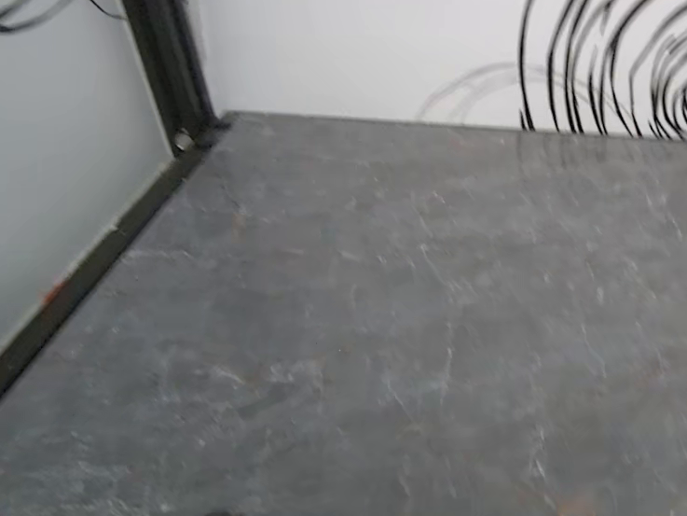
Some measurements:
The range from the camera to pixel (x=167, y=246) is 421 mm.
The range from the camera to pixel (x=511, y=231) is 381 mm.
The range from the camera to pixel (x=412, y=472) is 283 mm.
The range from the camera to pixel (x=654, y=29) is 428 mm.
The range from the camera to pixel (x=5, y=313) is 439 mm.
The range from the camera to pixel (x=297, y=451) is 302 mm.
